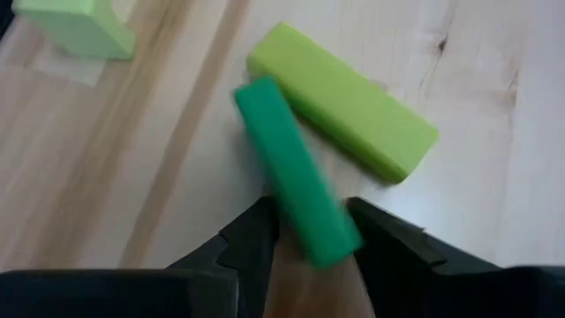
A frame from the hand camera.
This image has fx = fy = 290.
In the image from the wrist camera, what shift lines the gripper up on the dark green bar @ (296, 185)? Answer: 0.008 m left, 0.018 m up
